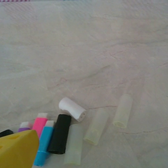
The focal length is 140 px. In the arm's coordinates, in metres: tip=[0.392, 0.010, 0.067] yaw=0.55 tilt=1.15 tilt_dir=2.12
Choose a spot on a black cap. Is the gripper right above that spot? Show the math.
Black cap: at (59, 133)
Where the gripper would land: (107, 155)
Gap right in the picture ≈ -0.047 m
Gap up in the picture ≈ 0.018 m
Picture right, in the arm's axes = (cos(yaw), sin(yaw)) = (cos(0.55), sin(0.55)) = (0.853, 0.523)
Picture up, in the arm's axes = (-sin(yaw), cos(yaw)) = (-0.523, 0.853)
Move = gap right · picture right + gap up · picture up = -0.047 · (0.853, 0.523) + 0.018 · (-0.523, 0.853) = (-0.050, -0.009) m
Target = tip + move = (0.392, 0.010) + (-0.050, -0.009) = (0.342, 0.001) m
Length of the move = √((-0.050)² + (-0.009)²) = 0.051 m
Lined up (within 0.02 m)? 0.051 ≥ 0.02, so no
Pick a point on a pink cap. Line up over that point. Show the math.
Pink cap: at (40, 124)
Where the gripper would land: (107, 155)
Gap right in the picture ≈ -0.071 m
Gap up in the picture ≈ 0.028 m
Picture right, in the arm's axes = (cos(yaw), sin(yaw)) = (cos(0.55), sin(0.55)) = (0.853, 0.523)
Picture up, in the arm's axes = (-sin(yaw), cos(yaw)) = (-0.523, 0.853)
Move = gap right · picture right + gap up · picture up = -0.071 · (0.853, 0.523) + 0.028 · (-0.523, 0.853) = (-0.075, -0.013) m
Target = tip + move = (0.392, 0.010) + (-0.075, -0.013) = (0.317, -0.003) m
Length of the move = √((-0.075)² + (-0.013)²) = 0.076 m
Lined up already (within 0.02 m)? 0.076 ≥ 0.02, so no
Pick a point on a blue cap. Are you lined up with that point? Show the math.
Blue cap: at (44, 140)
Where the gripper would land: (107, 155)
Gap right in the picture ≈ -0.060 m
Gap up in the picture ≈ 0.011 m
Picture right, in the arm's axes = (cos(yaw), sin(yaw)) = (cos(0.55), sin(0.55)) = (0.853, 0.523)
Picture up, in the arm's axes = (-sin(yaw), cos(yaw)) = (-0.523, 0.853)
Move = gap right · picture right + gap up · picture up = -0.060 · (0.853, 0.523) + 0.011 · (-0.523, 0.853) = (-0.057, -0.022) m
Target = tip + move = (0.392, 0.010) + (-0.057, -0.022) = (0.335, -0.012) m
Length of the move = √((-0.057)² + (-0.022)²) = 0.061 m
Lined up (within 0.02 m)? 0.061 ≥ 0.02, so no
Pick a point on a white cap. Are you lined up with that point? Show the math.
White cap: at (72, 108)
Where the gripper would land: (107, 155)
Gap right in the picture ≈ -0.038 m
Gap up in the picture ≈ 0.045 m
Picture right, in the arm's axes = (cos(yaw), sin(yaw)) = (cos(0.55), sin(0.55)) = (0.853, 0.523)
Picture up, in the arm's axes = (-sin(yaw), cos(yaw)) = (-0.523, 0.853)
Move = gap right · picture right + gap up · picture up = -0.038 · (0.853, 0.523) + 0.045 · (-0.523, 0.853) = (-0.056, 0.019) m
Target = tip + move = (0.392, 0.010) + (-0.056, 0.019) = (0.336, 0.029) m
Length of the move = √((-0.056)² + 0.019²) = 0.059 m
Lined up (within 0.02 m)? 0.059 ≥ 0.02, so no
